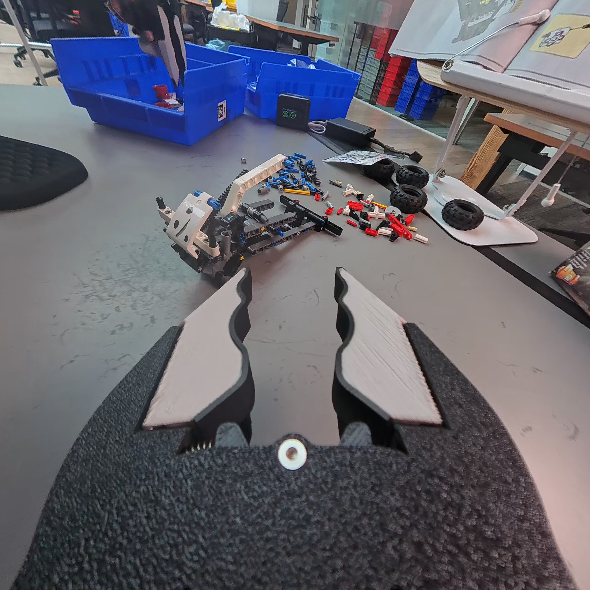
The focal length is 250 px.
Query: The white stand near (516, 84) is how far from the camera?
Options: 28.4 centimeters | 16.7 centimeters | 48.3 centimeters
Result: 28.4 centimeters
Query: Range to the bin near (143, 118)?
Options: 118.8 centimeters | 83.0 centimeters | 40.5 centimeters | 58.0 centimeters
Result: 40.5 centimeters
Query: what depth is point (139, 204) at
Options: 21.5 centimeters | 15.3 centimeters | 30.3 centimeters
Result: 30.3 centimeters
